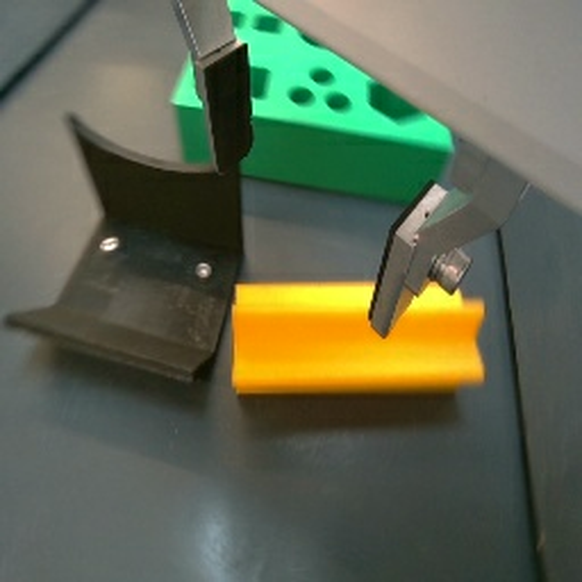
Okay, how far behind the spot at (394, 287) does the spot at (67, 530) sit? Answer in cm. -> 6.2 cm.
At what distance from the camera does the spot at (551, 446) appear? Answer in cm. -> 21.1 cm.
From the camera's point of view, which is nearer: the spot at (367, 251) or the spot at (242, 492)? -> The spot at (242, 492).
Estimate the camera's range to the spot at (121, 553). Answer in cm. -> 19.1 cm.
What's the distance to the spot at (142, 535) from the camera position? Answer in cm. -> 19.6 cm.
